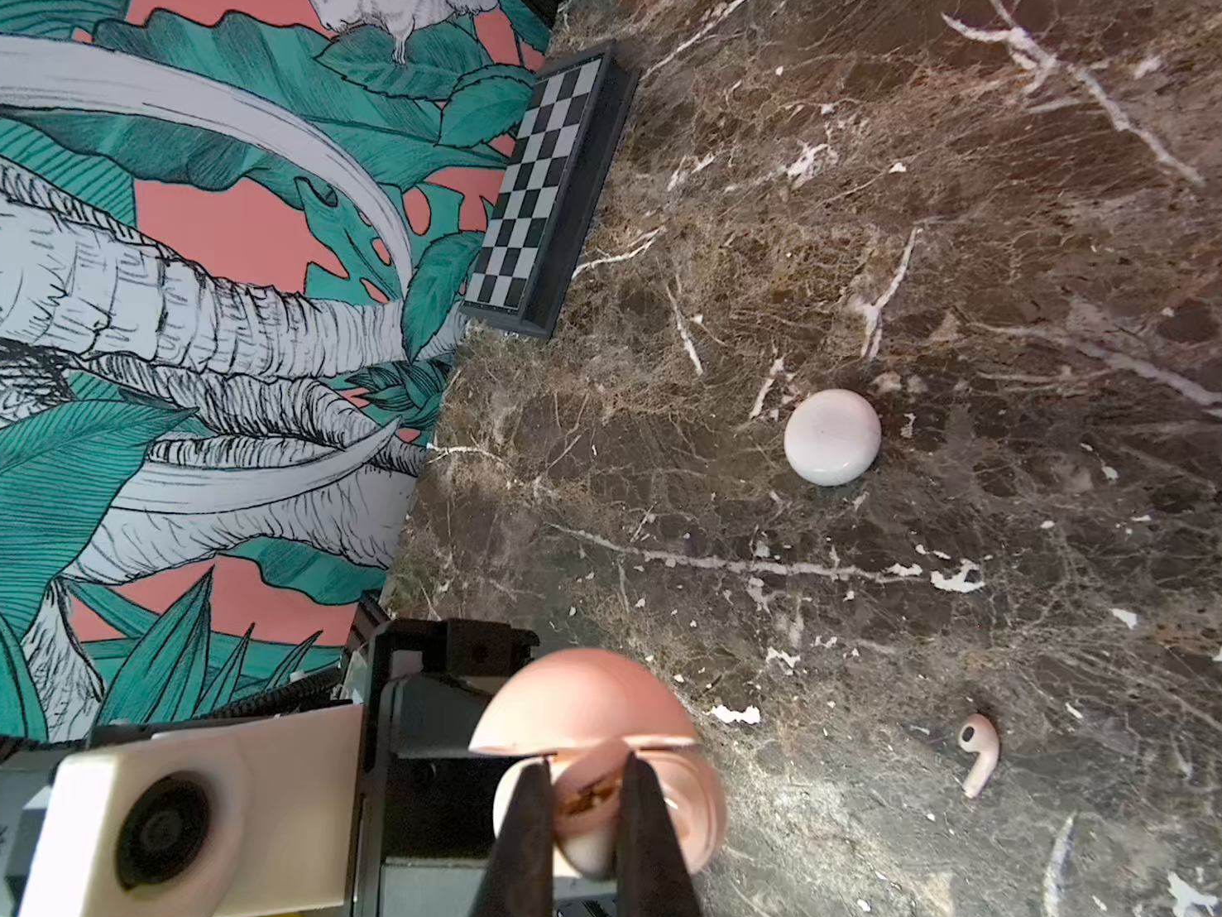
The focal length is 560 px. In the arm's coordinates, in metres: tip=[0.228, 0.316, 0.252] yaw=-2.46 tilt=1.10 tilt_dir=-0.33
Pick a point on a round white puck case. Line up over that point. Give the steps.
Round white puck case: at (831, 437)
Spot straight below the gripper: (669, 779)
Error right in the image ≈ -0.020 m (as if seen from straight overhead; perspective puts the point's pixel right of the landing spot)
Error up in the image ≈ 0.139 m
Image right, in the arm's axes = (cos(yaw), sin(yaw)) = (cos(-2.46), sin(-2.46)) = (-0.777, -0.630)
Image up, in the arm's axes = (-sin(yaw), cos(yaw)) = (0.630, -0.777)
Move = error right * image right + error up * image up = -0.020 * (-0.777, -0.630) + 0.139 * (0.630, -0.777) = (0.103, -0.095) m
New position = tip + move = (0.228, 0.316) + (0.103, -0.095) = (0.331, 0.221) m
Distance to move = sqrt(0.103^2 + (-0.095)^2) = 0.140 m
Lined up already (within 0.02 m)? 0.140 >= 0.02, so no
